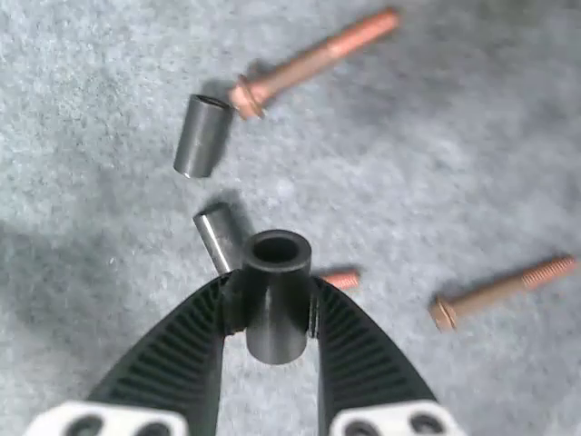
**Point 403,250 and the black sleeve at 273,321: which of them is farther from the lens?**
Point 403,250.

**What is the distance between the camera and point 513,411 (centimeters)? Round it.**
~24 centimeters.

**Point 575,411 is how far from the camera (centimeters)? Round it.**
~24 centimeters.

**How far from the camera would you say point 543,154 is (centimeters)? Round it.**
~19 centimeters.

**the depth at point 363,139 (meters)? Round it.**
~0.19 meters.

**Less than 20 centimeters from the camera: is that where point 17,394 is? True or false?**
False.

